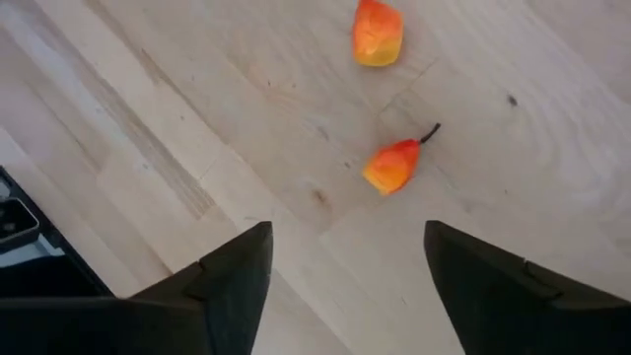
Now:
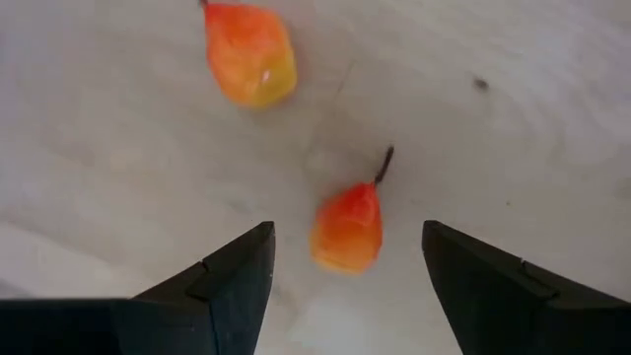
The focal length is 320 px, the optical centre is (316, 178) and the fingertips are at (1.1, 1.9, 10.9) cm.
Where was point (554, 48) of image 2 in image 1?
[569, 92]
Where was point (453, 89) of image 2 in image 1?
[492, 98]
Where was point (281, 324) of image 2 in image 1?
[316, 227]
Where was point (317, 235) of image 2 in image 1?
[368, 164]
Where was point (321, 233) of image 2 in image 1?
[371, 164]
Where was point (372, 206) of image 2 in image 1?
[412, 153]
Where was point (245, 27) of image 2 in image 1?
[381, 17]
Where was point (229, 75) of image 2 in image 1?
[361, 40]
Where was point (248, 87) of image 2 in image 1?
[368, 51]
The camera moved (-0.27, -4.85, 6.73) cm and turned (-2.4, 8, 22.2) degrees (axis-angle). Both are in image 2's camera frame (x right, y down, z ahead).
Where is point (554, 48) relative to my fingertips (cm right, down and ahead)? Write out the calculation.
Same point in image 1: (569, 92)
Lens distortion: small
With the camera's turn undone = (569, 92) rotated by (2.4, -8, -22.2) degrees = (459, 10)
Parallax in x = 459 - 554 = -95 px
Pixels from centre = 459 - 316 = 143 px
Depth = (focal length · move right - pixels from centre · move ahead) / parallax = (320 · (-0.27) - 143 · 6.73) / (-95) = (-86.4 - 962.39) / (-95) = -1048.79 / (-95) = 11.0 cm
Right of the camera ≈ 8.3 cm
Down from the camera ≈ -4.6 cm
From the fingertips = (right, down, depth) - fingertips = (8.3, -4.6, 11.0) - (1.1, 1.9, 10.9) = (7.2, -6.5, 0.1) cm
Between the fingers? no
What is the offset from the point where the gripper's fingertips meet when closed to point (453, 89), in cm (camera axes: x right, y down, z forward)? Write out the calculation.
Same point in image 1: (492, 98)
Lens distortion: small
With the camera's turn undone = (492, 98) rotated by (2.4, -8, -22.2) degrees = (398, 39)
Parallax in x = 398 - 453 = -55 px
Pixels from centre = 398 - 316 = 82 px
Depth = (focal length · move right - pixels from centre · move ahead) / parallax = (320 · (-0.27) - 82 · 6.73) / (-55) = (-86.4 - 551.86) / (-55) = -638.26 / (-55) = 11.6 cm
Right of the camera = (x - centre x) · depth / focal length = (453 - 316) · 11.6 / 320 = 5.0 cm
Down from the camera = (y - centre y) · depth / focal length = (89 - 178) · 11.6 / 320 = -3.2 cm
From the fingertips = (right, down, depth) - fingertips = (5.0, -3.2, 11.6) - (1.1, 1.9, 10.9) = (3.9, -5.1, 0.7) cm
Between the fingers? no
